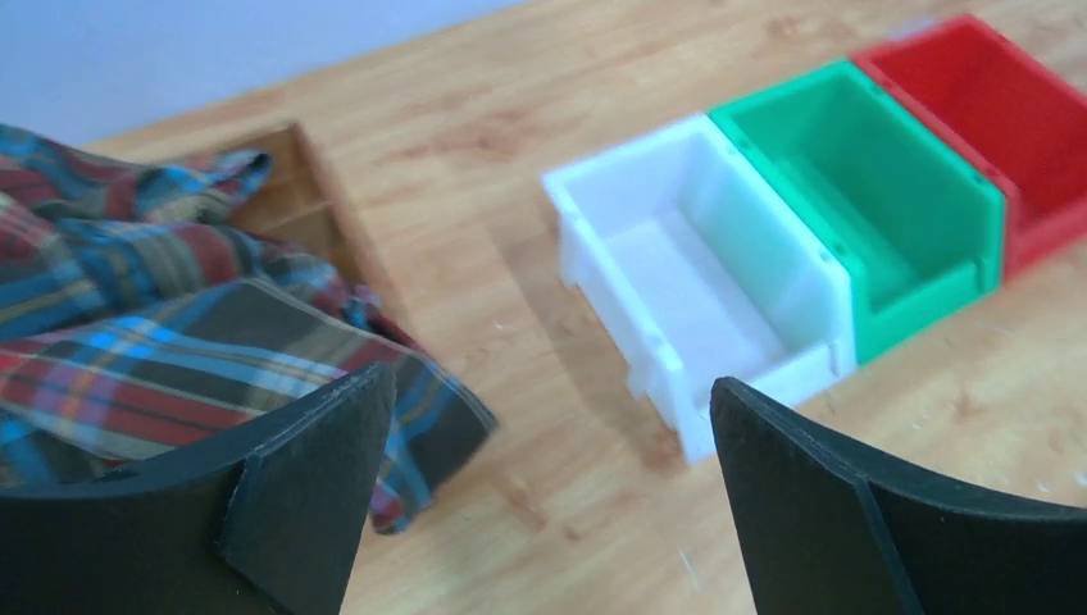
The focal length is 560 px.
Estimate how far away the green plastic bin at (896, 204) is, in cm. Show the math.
Real size ≈ 18.1 cm
Edges: (807, 75), (950, 311)
Size in pixels = √((950 - 807)² + (311 - 75)²) = 276 px
Depth = focal length × real size / size in pixels = 560 × 18.1 / 276 = 36.7 cm
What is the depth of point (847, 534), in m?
0.079
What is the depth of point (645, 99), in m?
0.476
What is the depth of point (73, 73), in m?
0.405
